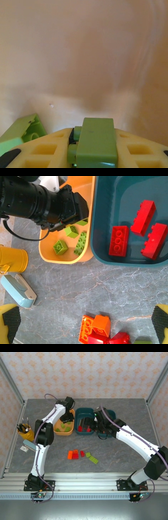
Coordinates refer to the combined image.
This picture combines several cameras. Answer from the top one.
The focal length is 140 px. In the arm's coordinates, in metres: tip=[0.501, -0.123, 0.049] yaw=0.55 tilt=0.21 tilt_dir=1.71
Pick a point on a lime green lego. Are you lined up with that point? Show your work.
Lime green lego: at (95, 145)
Going straight down, the gripper lands at: (89, 117)
Offset right in the picture ≈ 0.000 m
Offset up in the picture ≈ 0.010 m (measured in the arm's xy plane; from this camera angle, the point appears below the landing spot)
Picture right, in the arm's axes = (cos(yaw), sin(yaw)) = (cos(0.55), sin(0.55)) = (0.853, 0.523)
Picture up, in the arm's axes = (-sin(yaw), cos(yaw)) = (-0.523, 0.853)
Move = offset right × picture right + offset up × picture up = 0.000 × (0.853, 0.523) + 0.010 × (-0.523, 0.853) = (-0.005, 0.009) m
Target = tip + move = (0.501, -0.123) + (-0.005, 0.009) = (0.496, -0.114) m
Length of the move = √((-0.005)² + 0.009²) = 0.010 m
Lined up (within 0.02 m)? 0.010 < 0.02, so yes
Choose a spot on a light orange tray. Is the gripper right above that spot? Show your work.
Light orange tray: at (84, 51)
Going straight down, the gripper lands at: (89, 117)
Offset right in the picture ≈ -0.002 m
Offset up in the picture ≈ 0.054 m
Picture right, in the arm's axes = (cos(yaw), sin(yaw)) = (cos(0.55), sin(0.55)) = (0.853, 0.523)
Picture up, in the arm's axes = (-sin(yaw), cos(yaw)) = (-0.523, 0.853)
Move = offset right × picture right + offset up × picture up = -0.002 × (0.853, 0.523) + 0.054 × (-0.523, 0.853) = (-0.030, 0.045) m
Target = tip + move = (0.501, -0.123) + (-0.030, 0.045) = (0.471, -0.078) m
Length of the move = √((-0.030)² + 0.045²) = 0.054 m
Lined up (within 0.02 m)? 0.054 ≥ 0.02, so no
